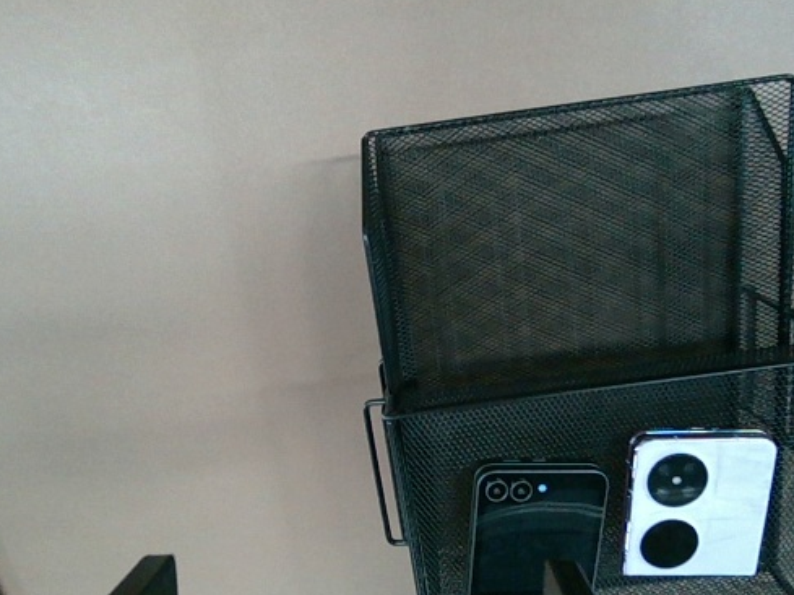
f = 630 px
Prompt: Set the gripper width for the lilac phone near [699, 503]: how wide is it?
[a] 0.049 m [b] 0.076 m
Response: b

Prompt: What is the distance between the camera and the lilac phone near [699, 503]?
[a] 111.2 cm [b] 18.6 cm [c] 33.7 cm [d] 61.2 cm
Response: c

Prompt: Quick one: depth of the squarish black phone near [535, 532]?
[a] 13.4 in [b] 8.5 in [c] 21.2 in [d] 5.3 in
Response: a

